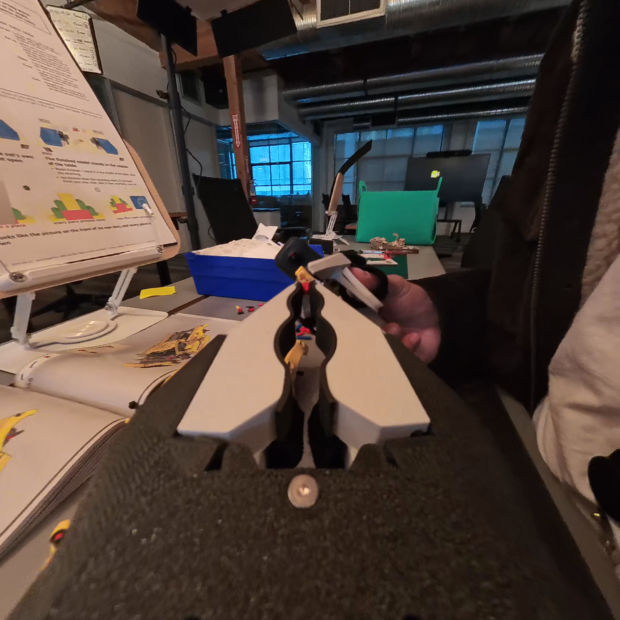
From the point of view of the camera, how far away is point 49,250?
1.100 ft

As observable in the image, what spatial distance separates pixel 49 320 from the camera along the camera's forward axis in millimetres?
2048

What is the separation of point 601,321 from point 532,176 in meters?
0.145

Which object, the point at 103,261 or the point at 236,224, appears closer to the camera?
the point at 103,261

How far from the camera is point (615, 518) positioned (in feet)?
0.477

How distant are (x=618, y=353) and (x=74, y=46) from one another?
294.7 centimetres

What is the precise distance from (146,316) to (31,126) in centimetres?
31.6

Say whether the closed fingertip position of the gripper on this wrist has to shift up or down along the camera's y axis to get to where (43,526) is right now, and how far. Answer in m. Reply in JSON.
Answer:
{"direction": "down", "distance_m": 0.168}

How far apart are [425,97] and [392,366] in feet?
21.741

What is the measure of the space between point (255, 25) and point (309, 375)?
86.3 cm

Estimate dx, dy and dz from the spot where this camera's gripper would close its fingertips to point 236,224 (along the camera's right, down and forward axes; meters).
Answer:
(-0.422, -0.481, 1.349)

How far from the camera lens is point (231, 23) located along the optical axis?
2.160 ft

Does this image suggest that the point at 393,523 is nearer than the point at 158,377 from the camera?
Yes

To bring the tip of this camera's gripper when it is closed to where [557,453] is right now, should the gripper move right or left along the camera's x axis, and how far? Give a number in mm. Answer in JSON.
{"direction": "right", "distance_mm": 196}

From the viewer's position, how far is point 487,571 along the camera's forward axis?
0.133 ft

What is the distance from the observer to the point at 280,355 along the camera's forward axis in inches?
3.46

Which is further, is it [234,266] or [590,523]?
[234,266]

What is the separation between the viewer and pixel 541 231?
0.676 feet

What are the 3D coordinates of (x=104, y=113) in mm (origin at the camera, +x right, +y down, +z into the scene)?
(-358, -343, 454)

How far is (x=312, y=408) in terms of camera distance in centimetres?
28.8

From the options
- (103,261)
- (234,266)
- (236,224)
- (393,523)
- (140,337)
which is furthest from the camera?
(236,224)

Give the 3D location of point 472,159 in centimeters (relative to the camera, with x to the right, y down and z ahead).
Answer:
(307.5, -283.7, 491.0)

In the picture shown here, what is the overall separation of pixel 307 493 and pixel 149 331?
0.498 m

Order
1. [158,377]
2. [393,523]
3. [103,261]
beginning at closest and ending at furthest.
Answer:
[393,523] < [158,377] < [103,261]

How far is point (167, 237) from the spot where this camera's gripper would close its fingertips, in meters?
0.452

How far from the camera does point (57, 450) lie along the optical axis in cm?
21.5

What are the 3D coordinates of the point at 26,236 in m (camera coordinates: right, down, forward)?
(-0.348, -0.090, 0.319)
